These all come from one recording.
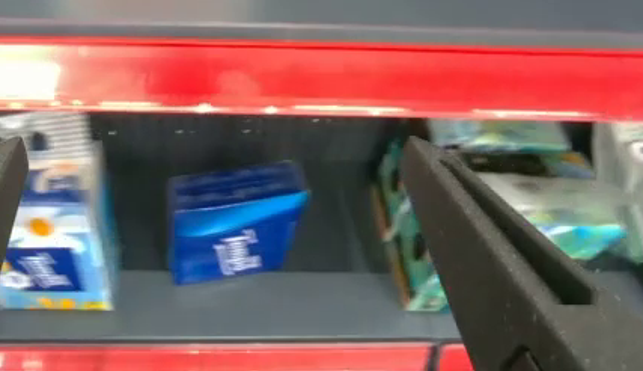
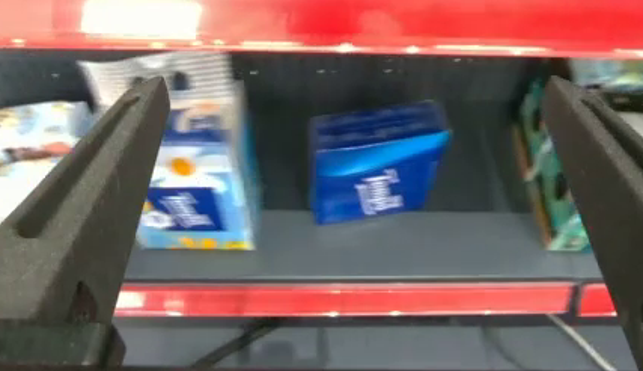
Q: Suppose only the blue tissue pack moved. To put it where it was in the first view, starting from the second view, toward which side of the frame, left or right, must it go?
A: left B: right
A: A
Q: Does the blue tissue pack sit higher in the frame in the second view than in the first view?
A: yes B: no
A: A
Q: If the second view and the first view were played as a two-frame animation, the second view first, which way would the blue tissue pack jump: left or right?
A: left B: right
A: A
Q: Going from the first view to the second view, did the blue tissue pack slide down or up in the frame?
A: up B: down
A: A
